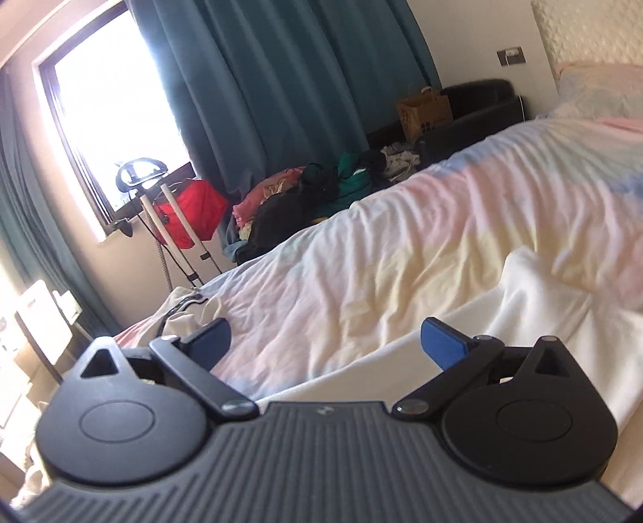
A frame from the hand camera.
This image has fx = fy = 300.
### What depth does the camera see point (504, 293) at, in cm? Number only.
30.1

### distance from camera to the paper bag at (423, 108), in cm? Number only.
135.2

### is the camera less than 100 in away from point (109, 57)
Yes.

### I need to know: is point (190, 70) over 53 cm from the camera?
Yes.

